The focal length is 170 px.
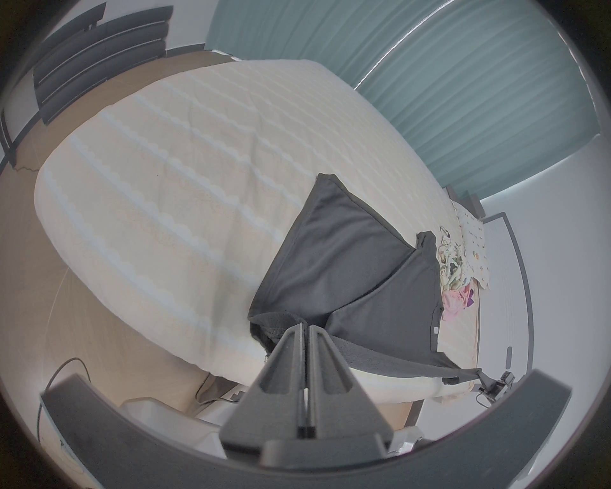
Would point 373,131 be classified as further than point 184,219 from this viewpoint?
Yes

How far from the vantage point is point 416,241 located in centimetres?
49.3

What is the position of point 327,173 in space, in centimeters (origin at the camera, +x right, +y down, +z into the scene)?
(5.2, -16.4, 35.7)

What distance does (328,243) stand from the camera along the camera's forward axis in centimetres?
28.4

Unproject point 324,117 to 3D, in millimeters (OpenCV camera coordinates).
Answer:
(62, -410, 452)

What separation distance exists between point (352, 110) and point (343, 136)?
1.080 feet

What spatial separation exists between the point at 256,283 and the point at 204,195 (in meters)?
0.143

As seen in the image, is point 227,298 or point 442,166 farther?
point 442,166

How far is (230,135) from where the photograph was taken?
25.8 centimetres

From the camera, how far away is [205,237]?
0.193 meters

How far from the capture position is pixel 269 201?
260 millimetres

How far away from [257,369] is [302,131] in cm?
49.1

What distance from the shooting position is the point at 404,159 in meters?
0.746

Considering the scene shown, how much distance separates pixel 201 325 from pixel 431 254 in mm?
685

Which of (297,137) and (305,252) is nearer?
(305,252)

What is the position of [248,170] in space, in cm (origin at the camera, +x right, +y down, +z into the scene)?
(-9.4, -12.4, 25.5)

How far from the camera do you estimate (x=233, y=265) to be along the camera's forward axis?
202 millimetres

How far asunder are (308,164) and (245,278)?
26.7cm

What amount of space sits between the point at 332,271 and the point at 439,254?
61.1 centimetres

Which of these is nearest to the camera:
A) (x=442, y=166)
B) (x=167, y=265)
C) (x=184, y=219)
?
(x=167, y=265)

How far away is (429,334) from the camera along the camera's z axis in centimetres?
39.4

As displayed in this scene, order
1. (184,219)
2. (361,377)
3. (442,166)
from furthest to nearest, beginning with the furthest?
(442,166) > (361,377) > (184,219)

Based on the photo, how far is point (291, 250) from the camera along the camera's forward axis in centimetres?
24.6
